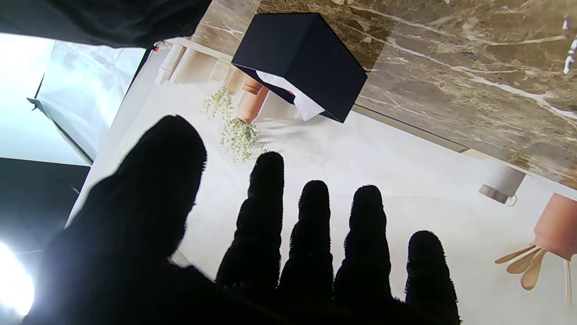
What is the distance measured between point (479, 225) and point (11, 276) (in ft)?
7.708

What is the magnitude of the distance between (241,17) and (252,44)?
0.099 meters

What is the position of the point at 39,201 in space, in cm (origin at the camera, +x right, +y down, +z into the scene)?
(-244.8, 33.4, 235.1)

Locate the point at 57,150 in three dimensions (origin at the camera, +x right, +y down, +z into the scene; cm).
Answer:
(-218.9, -15.4, 227.1)

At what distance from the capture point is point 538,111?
224mm

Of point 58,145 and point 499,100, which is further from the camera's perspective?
point 58,145

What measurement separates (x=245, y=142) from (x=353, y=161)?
331 millimetres

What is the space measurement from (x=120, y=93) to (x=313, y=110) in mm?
1741

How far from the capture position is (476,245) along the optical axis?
1.541 ft

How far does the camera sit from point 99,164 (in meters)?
1.077

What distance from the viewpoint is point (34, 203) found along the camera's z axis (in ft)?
7.574

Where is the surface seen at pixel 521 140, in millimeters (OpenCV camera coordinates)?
(282, -32, 299)

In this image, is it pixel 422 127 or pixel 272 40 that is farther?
pixel 422 127

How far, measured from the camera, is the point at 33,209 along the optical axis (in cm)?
229.1

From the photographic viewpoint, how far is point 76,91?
1.783 metres

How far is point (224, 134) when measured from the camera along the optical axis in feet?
2.600

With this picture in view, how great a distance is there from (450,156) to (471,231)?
0.154 meters

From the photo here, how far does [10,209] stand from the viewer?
2.154 metres

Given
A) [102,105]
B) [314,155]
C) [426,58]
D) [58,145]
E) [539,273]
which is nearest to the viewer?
[426,58]

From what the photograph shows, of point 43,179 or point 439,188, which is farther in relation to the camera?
point 43,179

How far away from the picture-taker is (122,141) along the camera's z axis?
1.032 metres

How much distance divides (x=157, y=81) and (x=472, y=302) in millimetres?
1175

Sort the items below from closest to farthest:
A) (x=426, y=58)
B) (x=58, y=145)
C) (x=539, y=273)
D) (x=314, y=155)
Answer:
(x=426, y=58) → (x=539, y=273) → (x=314, y=155) → (x=58, y=145)
